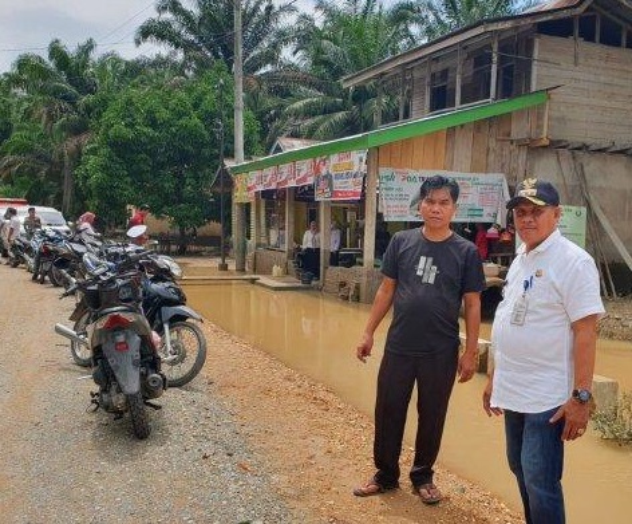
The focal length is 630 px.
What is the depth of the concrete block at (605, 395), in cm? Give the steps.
Opposite edges: (603, 376), (603, 411)
Actual size ≈ 29.4 cm
Apparent size = 411 - 376 = 35 px
Distance = focal length × actual size / apparent size = 630 × 29.4 / 35 = 529.2 cm
